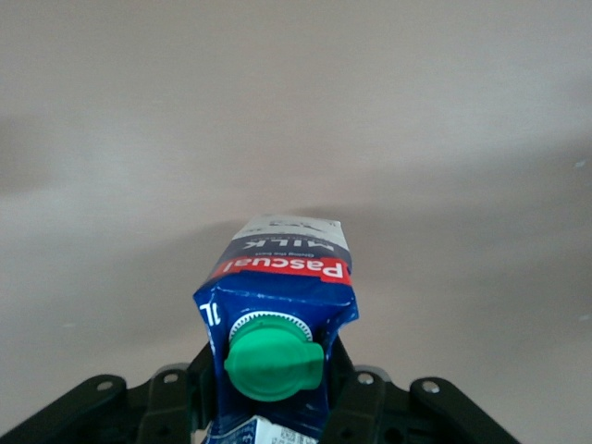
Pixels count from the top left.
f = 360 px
Between the point at column 48, row 177 and the milk seen at column 283, row 277, the one that comes first in depth is the milk seen at column 283, row 277.
Taking depth into account, the point at column 563, row 308 and the point at column 326, row 252 are sixteen inches apart.
Between the point at column 190, row 329 and the point at column 326, row 252, the one closer to the camera is the point at column 326, row 252.
Along the camera's viewing axis, the point at column 136, row 93 is fourteen inches out.
The camera is separated from the point at column 563, row 308 by seventeen inches.
The milk seen at column 283, row 277 and the point at column 59, row 92 sit about fourteen inches from each other.
From the viewpoint of this photo, the point at column 59, row 92 is fourteen inches away.
